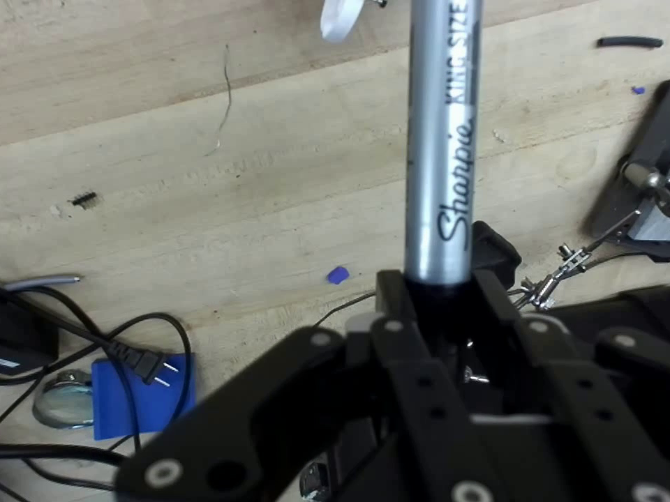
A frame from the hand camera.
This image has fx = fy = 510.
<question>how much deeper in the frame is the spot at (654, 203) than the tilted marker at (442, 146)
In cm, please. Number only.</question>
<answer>24.1</answer>
